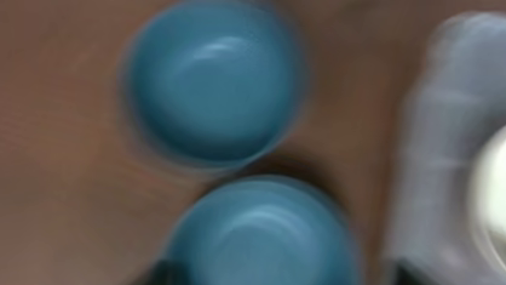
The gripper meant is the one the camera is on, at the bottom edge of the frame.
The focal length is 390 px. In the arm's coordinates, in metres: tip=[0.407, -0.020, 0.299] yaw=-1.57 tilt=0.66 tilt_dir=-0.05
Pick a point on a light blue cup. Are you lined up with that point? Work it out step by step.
Light blue cup: at (262, 252)
Where the gripper would land if it went straight down: (258, 233)
Offset right in the image ≈ 0.003 m
Offset up in the image ≈ -0.018 m
Image right, in the arm's axes = (cos(yaw), sin(yaw)) = (cos(-1.57), sin(-1.57)) = (0.001, -1.000)
Image up, in the arm's axes = (-sin(yaw), cos(yaw)) = (1.000, 0.001)
Move = offset right × image right + offset up × image up = 0.003 × (0.001, -1.000) + (-0.018) × (1.000, 0.001) = (-0.018, -0.003) m
Target = tip + move = (0.407, -0.020) + (-0.018, -0.003) = (0.389, -0.023) m
Distance to move = √((-0.018)² + (-0.003)²) = 0.018 m
Lined up (within 0.02 m)? 0.018 < 0.02, so yes
